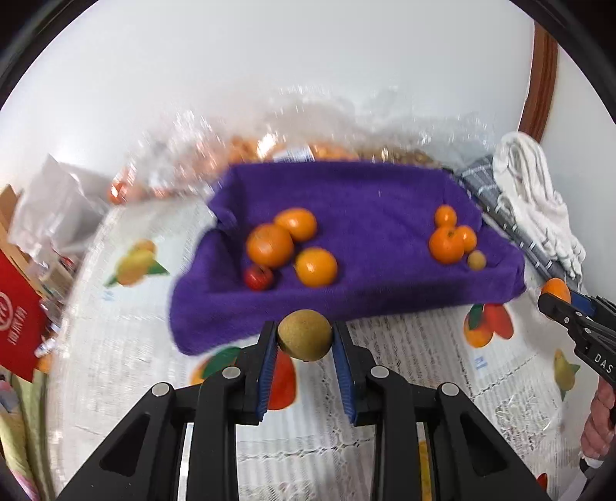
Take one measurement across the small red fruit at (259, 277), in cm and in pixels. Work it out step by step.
Actual size ≈ 2.4 cm
Endpoints: (244, 274), (272, 281)
Size in pixels = √((272 - 244)² + (281 - 274)²) = 29 px
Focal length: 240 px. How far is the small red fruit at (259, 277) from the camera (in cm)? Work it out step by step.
Distance = focal length · actual size / size in pixels = 240 · 2.4 / 29 = 19.9 cm
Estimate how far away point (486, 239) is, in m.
0.237
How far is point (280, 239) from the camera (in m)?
0.205
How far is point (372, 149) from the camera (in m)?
0.339
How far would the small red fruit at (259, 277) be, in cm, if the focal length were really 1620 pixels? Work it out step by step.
Distance = focal length · actual size / size in pixels = 1620 · 2.4 / 29 = 134.1 cm
